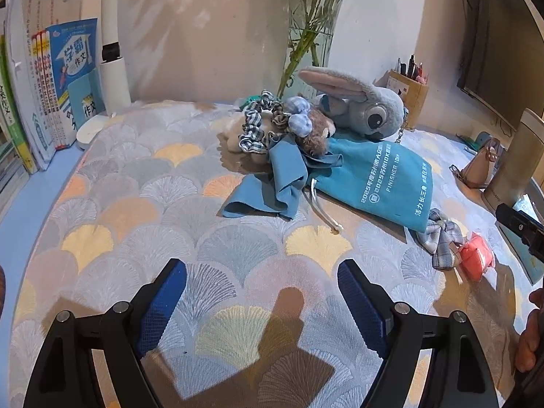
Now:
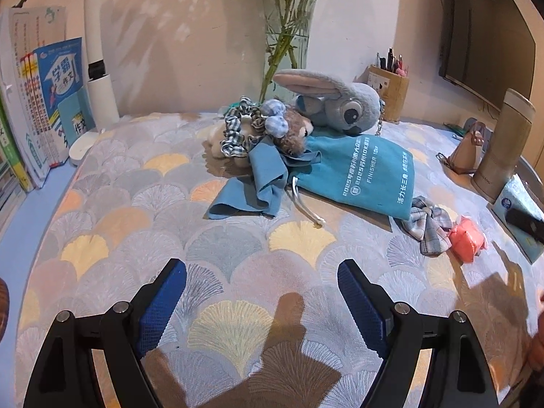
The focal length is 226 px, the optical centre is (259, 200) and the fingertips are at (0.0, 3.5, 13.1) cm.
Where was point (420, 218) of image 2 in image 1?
[434, 231]
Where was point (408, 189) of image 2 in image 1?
[426, 202]
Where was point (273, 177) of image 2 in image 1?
[293, 178]
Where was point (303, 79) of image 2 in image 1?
[330, 78]
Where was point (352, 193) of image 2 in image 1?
[371, 201]
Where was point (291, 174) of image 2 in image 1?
[311, 176]
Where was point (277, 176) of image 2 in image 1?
[298, 177]
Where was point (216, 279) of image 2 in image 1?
[229, 283]
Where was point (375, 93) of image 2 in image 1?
[400, 100]
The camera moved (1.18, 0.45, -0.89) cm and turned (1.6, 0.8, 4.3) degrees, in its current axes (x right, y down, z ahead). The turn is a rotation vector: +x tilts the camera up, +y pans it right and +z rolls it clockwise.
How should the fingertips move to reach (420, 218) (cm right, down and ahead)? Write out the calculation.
In image 1: (434, 231)
Lens distortion: too large to triangulate
Depth by eye ≈ 17.7 cm
Right of the camera ≈ 15.5 cm
Down from the camera ≈ 1.8 cm
Offset = (right, down, depth) − fingertips = (15.5, 1.8, 17.7) − (0.0, 3.5, 13.1) = (15.5, -1.7, 4.6) cm
Would closing now pinch that exact spot? no
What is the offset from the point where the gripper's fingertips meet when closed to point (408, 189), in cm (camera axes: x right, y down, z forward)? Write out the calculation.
In image 1: (426, 202)
Lens distortion: too large to triangulate
Depth by eye ≈ 17.5 cm
Right of the camera ≈ 13.7 cm
Down from the camera ≈ -1.0 cm
Offset = (right, down, depth) − fingertips = (13.7, -1.0, 17.5) − (0.0, 3.5, 13.1) = (13.7, -4.5, 4.4) cm
Would closing now pinch that exact spot? no
